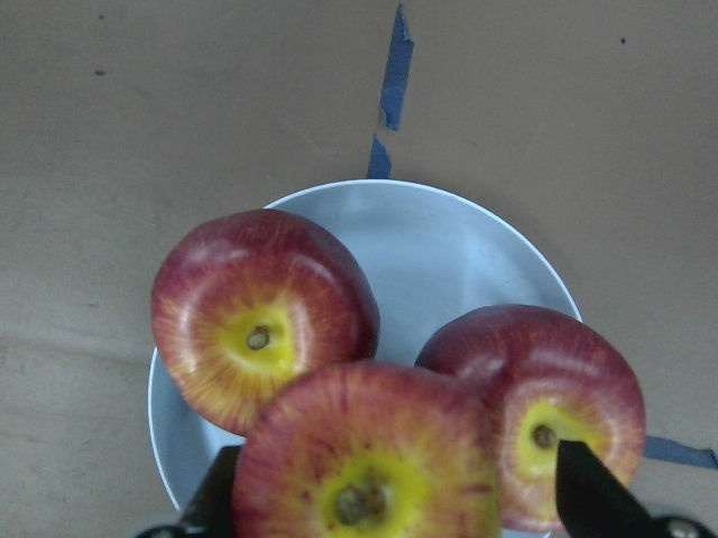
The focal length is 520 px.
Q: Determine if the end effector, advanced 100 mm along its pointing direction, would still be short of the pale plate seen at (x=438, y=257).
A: No
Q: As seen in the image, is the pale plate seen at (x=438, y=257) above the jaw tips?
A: Yes.
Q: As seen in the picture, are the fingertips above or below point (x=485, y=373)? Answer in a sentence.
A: The fingertips appear below point (x=485, y=373) in the picture.
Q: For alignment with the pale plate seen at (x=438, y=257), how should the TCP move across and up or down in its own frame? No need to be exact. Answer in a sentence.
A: To line the gripper up with the pale plate seen at (x=438, y=257) in its own frame, it should move 2 cm to the right and 6 cm up.
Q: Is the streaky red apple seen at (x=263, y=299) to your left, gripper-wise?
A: Yes
